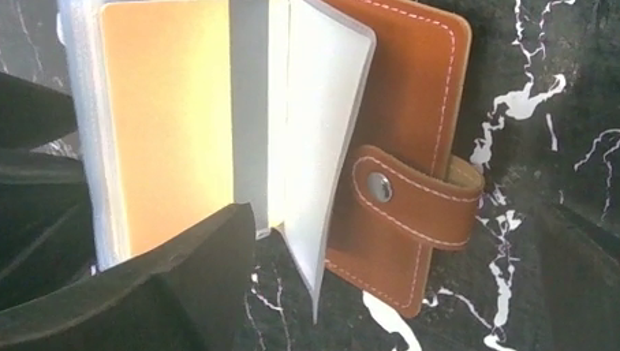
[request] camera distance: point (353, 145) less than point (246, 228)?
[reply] No
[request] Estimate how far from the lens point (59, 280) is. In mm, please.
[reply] 199 mm
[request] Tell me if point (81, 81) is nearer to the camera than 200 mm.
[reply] Yes
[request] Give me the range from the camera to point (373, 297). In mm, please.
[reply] 231 mm
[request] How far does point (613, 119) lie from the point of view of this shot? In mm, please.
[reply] 152 mm
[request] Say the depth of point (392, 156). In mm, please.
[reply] 172 mm
